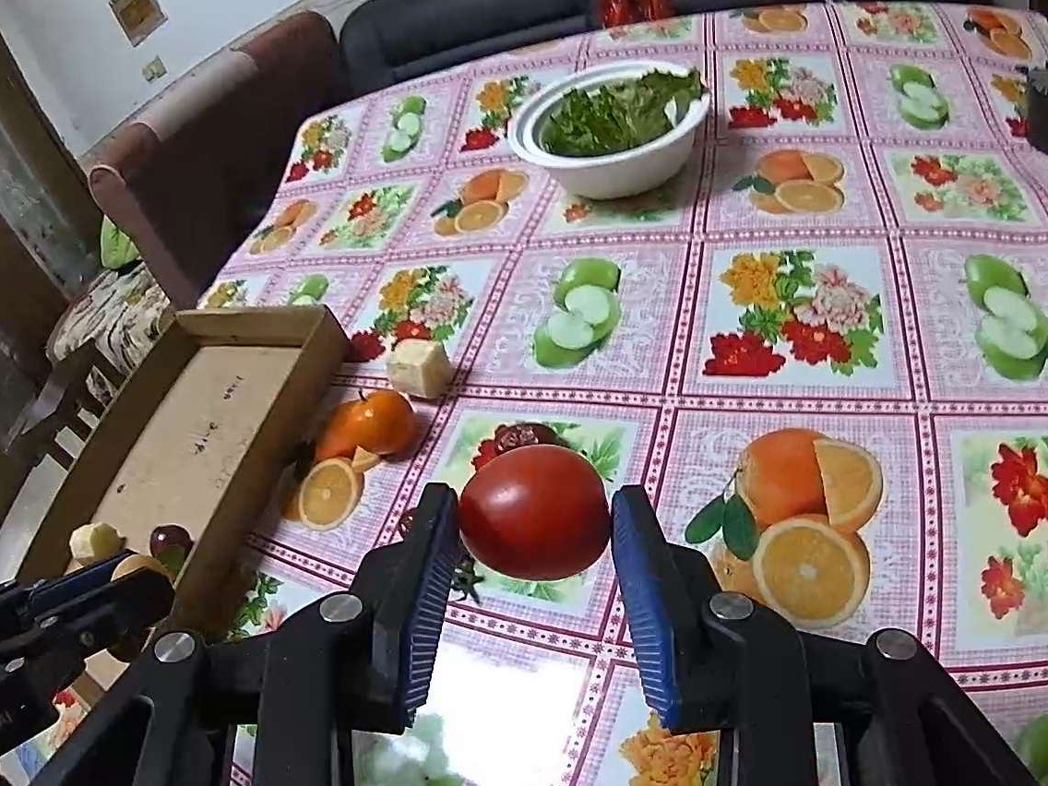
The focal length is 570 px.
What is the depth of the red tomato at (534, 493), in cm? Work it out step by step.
Real span ≈ 3.0 cm
Edge pixels: (534, 446), (534, 579)
Span in pixels = 579 − 446 = 133 px
Depth = focal length × real span / span in pixels = 570 × 3.0 / 133 = 12.9 cm
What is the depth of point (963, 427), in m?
0.199
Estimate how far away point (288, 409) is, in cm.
32.7
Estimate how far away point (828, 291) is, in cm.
27.9
